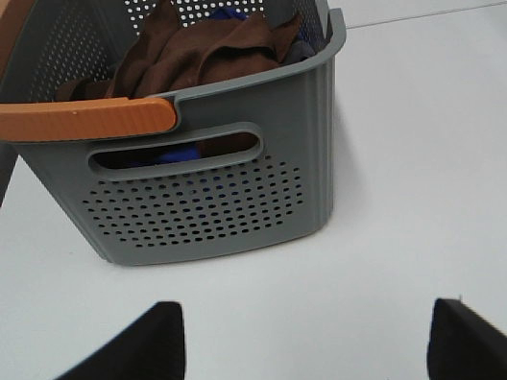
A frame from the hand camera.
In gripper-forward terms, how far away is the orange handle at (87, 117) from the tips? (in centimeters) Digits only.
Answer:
19.1
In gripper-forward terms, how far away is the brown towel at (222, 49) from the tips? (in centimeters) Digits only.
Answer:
33.8
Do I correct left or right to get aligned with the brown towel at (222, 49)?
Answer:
left
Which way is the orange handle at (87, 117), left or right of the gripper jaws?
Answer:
left
